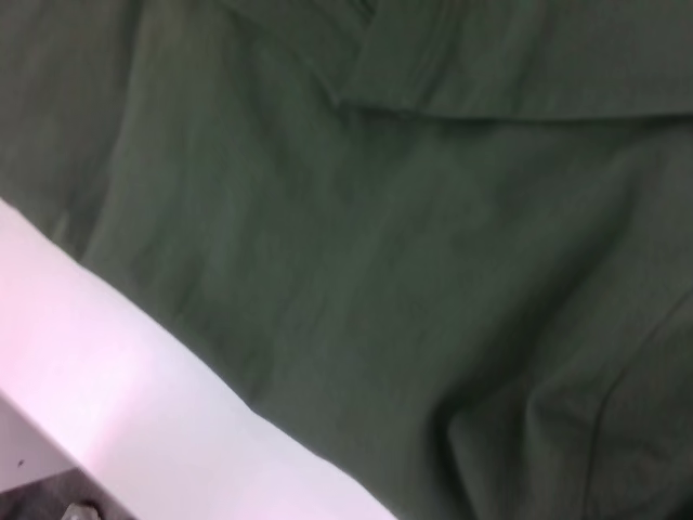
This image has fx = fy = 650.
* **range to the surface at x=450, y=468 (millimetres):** 241
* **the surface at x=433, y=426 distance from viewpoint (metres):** 0.24
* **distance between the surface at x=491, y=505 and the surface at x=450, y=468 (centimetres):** 2
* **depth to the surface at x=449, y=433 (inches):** 9
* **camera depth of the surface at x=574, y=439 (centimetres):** 22
